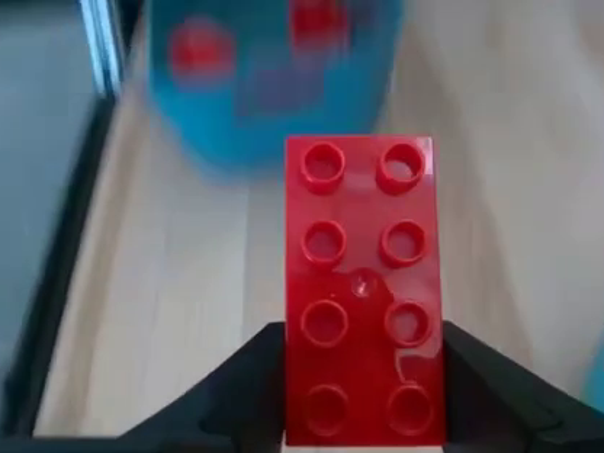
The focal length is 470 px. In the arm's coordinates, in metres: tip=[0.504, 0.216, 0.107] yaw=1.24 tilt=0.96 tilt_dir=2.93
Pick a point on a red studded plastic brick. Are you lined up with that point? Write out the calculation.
Red studded plastic brick: at (363, 369)
Where the gripper would land, going straight down: (353, 343)
Gap right in the image ≈ 0.003 m
Gap up in the image ≈ -0.013 m
Image right, in the arm's axes = (cos(yaw), sin(yaw)) = (cos(1.24), sin(1.24)) = (0.325, 0.946)
Image up, in the arm's axes = (-sin(yaw), cos(yaw)) = (-0.946, 0.325)
Move = gap right × image right + gap up × image up = 0.003 × (0.325, 0.946) + (-0.013) × (-0.946, 0.325) = (0.013, -0.001) m
Target = tip + move = (0.504, 0.216) + (0.013, -0.001) = (0.517, 0.215) m
Distance to move = √(0.013² + (-0.001)²) = 0.013 m
Lined up (within 0.02 m)? 0.013 < 0.02, so yes
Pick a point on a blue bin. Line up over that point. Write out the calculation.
Blue bin: at (295, 92)
Where the gripper would land, going straight down: (353, 343)
Gap right in the image ≈ -0.024 m
Gap up in the image ≈ 0.157 m
Image right, in the arm's axes = (cos(yaw), sin(yaw)) = (cos(1.24), sin(1.24)) = (0.325, 0.946)
Image up, in the arm's axes = (-sin(yaw), cos(yaw)) = (-0.946, 0.325)
Move = gap right × image right + gap up × image up = -0.024 × (0.325, 0.946) + 0.157 × (-0.946, 0.325) = (-0.156, 0.028) m
Target = tip + move = (0.504, 0.216) + (-0.156, 0.028) = (0.348, 0.244) m
Distance to move = √((-0.156)² + 0.028²) = 0.158 m
Lined up before the move (within 0.02 m)? 0.158 ≥ 0.02, so no
